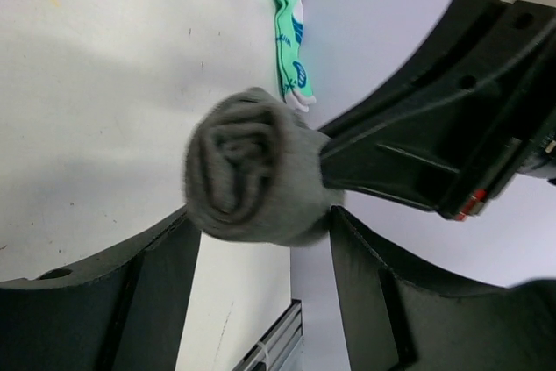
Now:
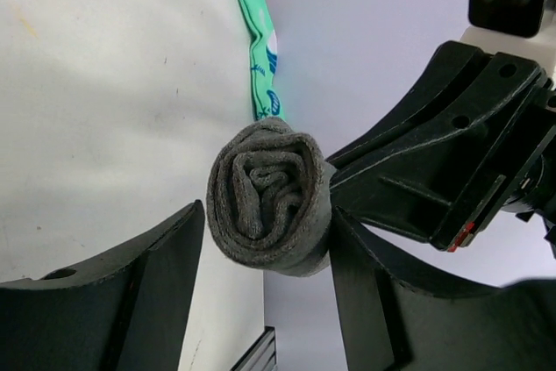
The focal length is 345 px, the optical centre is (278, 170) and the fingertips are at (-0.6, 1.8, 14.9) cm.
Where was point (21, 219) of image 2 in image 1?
[55, 196]
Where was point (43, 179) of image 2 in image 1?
[74, 156]
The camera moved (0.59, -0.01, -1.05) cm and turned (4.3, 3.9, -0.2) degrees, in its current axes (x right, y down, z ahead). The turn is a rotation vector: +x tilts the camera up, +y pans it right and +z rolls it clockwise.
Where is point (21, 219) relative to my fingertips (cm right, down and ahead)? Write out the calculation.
Same point in image 1: (55, 196)
Lens distortion: small
Corrected for the turn = (55, 196) rotated by (-4.3, -3.9, 0.2) degrees = (18, 223)
Shift in y = 223 − 219 = 4 px, too small to triangulate
Estimated depth ≈ 22.0 cm
Right of the camera ≈ -16.7 cm
Down from the camera ≈ 3.2 cm
Offset = (right, down, depth) − fingertips = (-16.7, 3.2, 22.0) − (-0.6, 1.8, 14.9) = (-16.1, 1.4, 7.1) cm
Is that point where the fingertips would close? no
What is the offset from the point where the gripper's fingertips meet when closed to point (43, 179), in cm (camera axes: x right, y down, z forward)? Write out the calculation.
Same point in image 1: (74, 156)
Lens distortion: small
Corrected for the turn = (74, 156) rotated by (-4.3, -3.9, 0.2) degrees = (41, 181)
Shift in x = 41 − 43 = -2 px, too small to triangulate
Estimated depth ≈ 23.5 cm
Right of the camera ≈ -16.3 cm
Down from the camera ≈ 0.6 cm
Offset = (right, down, depth) − fingertips = (-16.3, 0.6, 23.5) − (-0.6, 1.8, 14.9) = (-15.7, -1.2, 8.6) cm
Is that point where the fingertips would close? no
